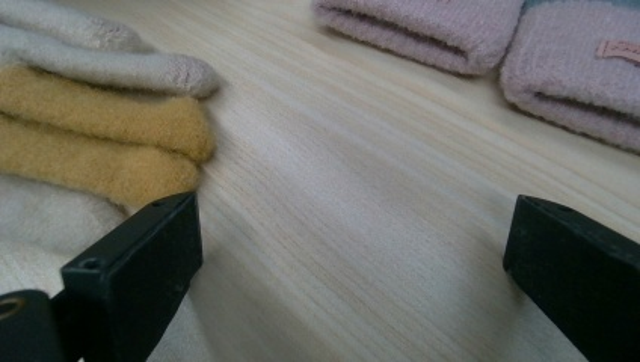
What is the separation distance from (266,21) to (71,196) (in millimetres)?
105

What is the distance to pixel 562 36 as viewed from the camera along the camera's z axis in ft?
0.383

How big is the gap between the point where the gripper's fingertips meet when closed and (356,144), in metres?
0.021

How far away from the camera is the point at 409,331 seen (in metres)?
0.090

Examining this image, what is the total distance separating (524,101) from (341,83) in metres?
0.067

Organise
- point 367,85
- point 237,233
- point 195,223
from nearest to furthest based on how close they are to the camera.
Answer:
point 195,223
point 237,233
point 367,85

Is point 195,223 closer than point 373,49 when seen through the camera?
Yes

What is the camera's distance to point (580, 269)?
0.063m

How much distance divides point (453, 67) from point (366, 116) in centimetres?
4.1

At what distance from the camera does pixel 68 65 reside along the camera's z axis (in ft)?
0.340

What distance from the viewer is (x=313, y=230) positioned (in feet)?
0.340

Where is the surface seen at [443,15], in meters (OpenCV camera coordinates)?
(0.045, -0.061, 0.120)

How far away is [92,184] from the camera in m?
0.097

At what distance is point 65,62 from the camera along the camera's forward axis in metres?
0.104

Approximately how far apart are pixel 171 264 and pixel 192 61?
0.079 meters

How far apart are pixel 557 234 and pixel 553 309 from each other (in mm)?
17

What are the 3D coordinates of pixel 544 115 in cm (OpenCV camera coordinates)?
(8.2, -2.4, 11.8)

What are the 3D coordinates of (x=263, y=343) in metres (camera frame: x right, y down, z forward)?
(-0.015, 0.044, 0.089)

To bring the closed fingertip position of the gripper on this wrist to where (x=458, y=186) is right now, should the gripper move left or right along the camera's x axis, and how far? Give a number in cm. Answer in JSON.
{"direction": "right", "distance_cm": 3.8}

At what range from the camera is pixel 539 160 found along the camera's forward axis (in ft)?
0.375

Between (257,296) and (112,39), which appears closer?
(257,296)

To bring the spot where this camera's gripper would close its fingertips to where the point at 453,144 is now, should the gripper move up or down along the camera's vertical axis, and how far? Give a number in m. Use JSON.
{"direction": "up", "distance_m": 0.020}

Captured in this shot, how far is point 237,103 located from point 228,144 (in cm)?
1.9

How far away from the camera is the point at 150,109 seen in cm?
10.4

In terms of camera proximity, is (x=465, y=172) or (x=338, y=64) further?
(x=338, y=64)

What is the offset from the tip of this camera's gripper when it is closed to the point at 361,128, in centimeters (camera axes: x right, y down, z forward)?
(0.7, -2.6, 0.9)

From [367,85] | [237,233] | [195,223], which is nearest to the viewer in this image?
[195,223]
